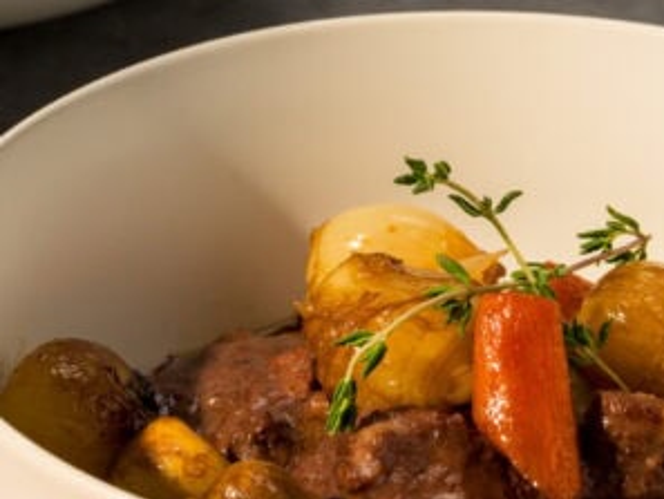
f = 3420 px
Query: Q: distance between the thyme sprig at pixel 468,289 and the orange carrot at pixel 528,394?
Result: From the thyme sprig at pixel 468,289 to the orange carrot at pixel 528,394 it is 2.0 cm.
